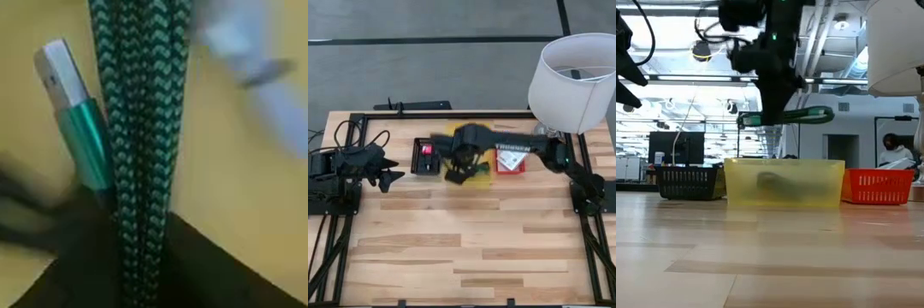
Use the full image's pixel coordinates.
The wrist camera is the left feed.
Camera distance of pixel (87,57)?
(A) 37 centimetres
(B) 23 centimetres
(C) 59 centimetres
(B) 23 centimetres
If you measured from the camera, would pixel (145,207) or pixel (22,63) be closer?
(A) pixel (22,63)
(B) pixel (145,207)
(B) pixel (145,207)
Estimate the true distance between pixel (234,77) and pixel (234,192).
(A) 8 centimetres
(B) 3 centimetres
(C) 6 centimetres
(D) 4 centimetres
(C) 6 centimetres
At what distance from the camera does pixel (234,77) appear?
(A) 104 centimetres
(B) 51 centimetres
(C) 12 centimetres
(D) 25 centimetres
(D) 25 centimetres
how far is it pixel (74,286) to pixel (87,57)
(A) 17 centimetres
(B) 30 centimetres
(A) 17 centimetres
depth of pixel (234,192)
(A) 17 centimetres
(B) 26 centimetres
(B) 26 centimetres
